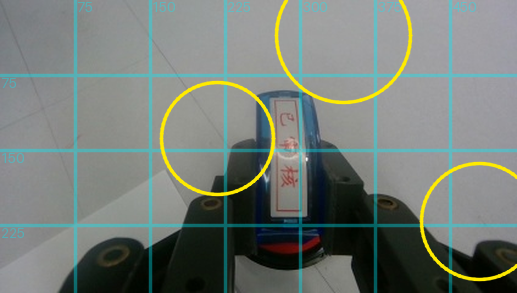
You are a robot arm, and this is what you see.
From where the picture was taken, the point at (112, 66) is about 20.2 centimeters away.
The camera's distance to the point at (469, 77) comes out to 18.4 centimeters.
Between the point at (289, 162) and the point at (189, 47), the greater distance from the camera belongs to the point at (189, 47).
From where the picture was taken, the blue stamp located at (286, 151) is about 8.9 centimeters away.
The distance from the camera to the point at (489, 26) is 20.4 centimeters.
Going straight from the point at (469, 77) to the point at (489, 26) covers 5.9 centimeters.
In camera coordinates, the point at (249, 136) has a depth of 17.0 centimeters.
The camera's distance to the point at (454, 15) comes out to 21.1 centimeters.
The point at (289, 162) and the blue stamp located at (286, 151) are 0.3 centimeters apart.
